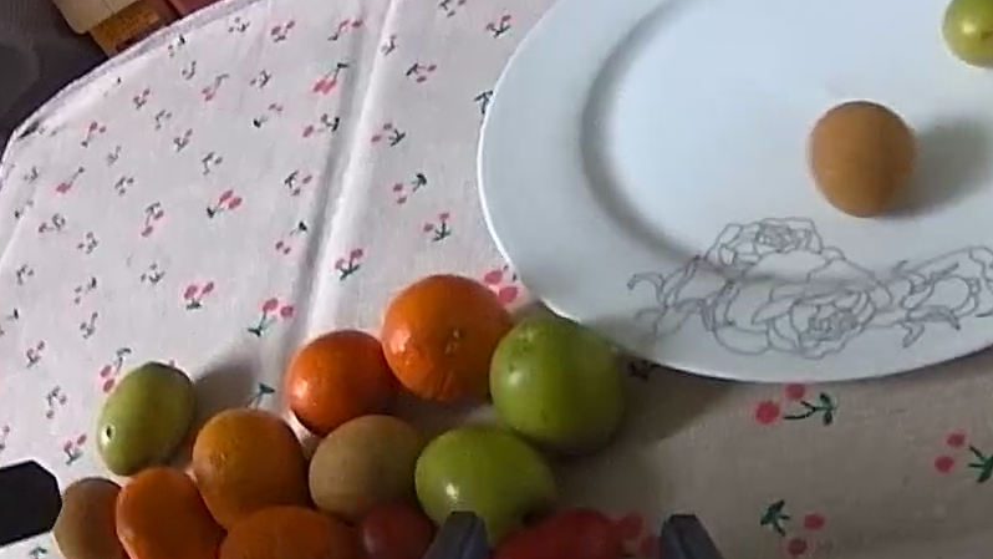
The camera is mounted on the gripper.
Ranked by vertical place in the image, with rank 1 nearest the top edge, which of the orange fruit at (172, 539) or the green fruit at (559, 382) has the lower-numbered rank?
the green fruit
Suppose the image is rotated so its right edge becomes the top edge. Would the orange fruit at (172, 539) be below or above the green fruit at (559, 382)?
below
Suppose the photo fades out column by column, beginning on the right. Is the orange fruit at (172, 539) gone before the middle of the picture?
no
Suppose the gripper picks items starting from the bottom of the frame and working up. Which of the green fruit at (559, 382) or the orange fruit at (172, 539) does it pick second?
the green fruit
